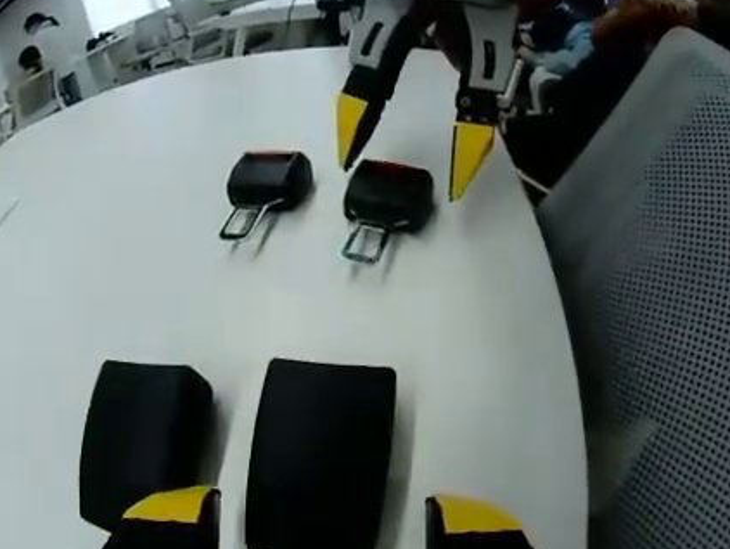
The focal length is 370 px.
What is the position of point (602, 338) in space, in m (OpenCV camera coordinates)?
(0.146, 0.033, 0.188)

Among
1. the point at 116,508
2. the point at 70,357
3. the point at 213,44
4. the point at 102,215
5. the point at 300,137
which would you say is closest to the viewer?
the point at 116,508

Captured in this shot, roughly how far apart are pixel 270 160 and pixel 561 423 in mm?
238

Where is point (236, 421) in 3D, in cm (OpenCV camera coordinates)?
(-5.6, 6.5, 14.6)

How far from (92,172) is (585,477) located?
1.562 feet

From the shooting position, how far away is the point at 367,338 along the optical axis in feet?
0.579

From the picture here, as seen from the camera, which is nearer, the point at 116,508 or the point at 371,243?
the point at 116,508

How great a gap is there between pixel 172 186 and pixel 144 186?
0.108 ft

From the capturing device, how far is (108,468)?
3.98 inches

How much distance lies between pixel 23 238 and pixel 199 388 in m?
0.294

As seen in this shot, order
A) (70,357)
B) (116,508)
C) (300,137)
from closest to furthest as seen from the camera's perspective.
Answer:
(116,508) → (70,357) → (300,137)

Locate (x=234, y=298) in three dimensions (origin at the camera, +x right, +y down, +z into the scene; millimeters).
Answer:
(-71, 13, 192)

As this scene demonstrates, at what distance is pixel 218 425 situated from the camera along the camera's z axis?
0.145 m

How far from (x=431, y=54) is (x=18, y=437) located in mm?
674

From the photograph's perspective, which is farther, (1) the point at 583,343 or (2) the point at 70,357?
(1) the point at 583,343

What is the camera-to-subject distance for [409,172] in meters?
0.235

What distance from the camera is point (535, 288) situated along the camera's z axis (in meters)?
0.200

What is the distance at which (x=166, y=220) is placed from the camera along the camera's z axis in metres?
0.238

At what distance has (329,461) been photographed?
11.0cm

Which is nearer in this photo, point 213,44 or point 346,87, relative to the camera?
point 346,87

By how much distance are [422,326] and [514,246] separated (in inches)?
3.51

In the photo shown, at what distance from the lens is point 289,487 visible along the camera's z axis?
0.105m

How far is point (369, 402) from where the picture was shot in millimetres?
123
